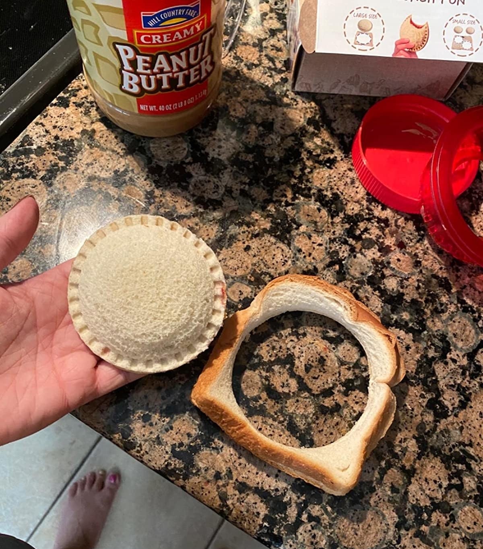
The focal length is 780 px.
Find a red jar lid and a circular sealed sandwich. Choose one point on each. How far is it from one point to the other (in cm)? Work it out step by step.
Red jar lid: at (404, 150), depth ≈ 53.1 cm
Circular sealed sandwich: at (146, 294), depth ≈ 41.8 cm
Difference across the image ≈ 18.8 cm
Depth difference = 53.1 - 41.8 = 11.3 cm
Straight-line distance = sqrt(difference across the image^2 + depth difference^2) = sqrt(18.8^2 + 11.3^2) = 21.9 cm
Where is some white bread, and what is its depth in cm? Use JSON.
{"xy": [380, 398], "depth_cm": 45.8}
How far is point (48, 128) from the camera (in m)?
0.53
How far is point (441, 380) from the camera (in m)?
0.49
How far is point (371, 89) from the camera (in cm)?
53.6
